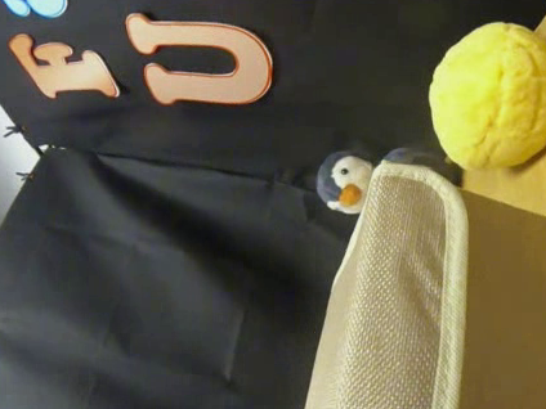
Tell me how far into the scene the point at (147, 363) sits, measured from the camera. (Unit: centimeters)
91.9 centimeters
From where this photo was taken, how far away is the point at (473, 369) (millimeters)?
141 millimeters
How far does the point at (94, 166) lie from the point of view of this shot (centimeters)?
132.9 centimeters
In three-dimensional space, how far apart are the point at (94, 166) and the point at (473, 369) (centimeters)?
138.8 centimeters
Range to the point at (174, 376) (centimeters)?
89.4 centimeters
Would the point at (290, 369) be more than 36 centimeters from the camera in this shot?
yes
